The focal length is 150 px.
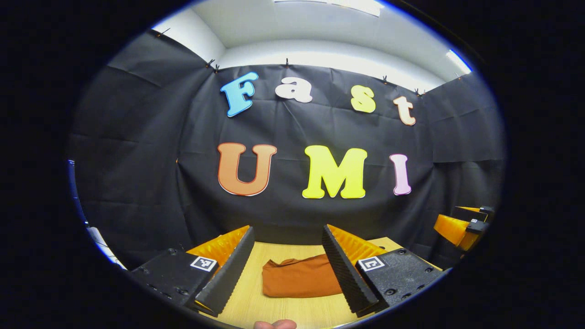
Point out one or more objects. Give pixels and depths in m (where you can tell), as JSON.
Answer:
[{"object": "rust-orange garment", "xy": [300, 278], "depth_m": 0.413}, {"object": "light wooden table", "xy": [279, 310]}]

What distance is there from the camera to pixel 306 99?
0.805 meters

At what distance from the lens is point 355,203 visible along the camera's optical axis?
0.738 m

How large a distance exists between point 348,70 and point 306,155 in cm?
86.7

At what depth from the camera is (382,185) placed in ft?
2.460

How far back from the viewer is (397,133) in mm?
785

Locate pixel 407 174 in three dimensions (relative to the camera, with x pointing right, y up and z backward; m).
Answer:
(0.790, -0.053, -0.759)

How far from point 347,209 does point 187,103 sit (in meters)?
1.236

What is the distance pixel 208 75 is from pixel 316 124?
36.74 inches

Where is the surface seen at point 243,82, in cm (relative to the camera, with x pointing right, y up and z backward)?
(-32.6, 65.5, -80.4)

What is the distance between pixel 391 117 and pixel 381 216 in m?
0.770

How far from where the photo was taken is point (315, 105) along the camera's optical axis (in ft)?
2.625

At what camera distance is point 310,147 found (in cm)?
76.5

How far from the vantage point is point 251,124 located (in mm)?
774

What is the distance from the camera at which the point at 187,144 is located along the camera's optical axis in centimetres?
70.4
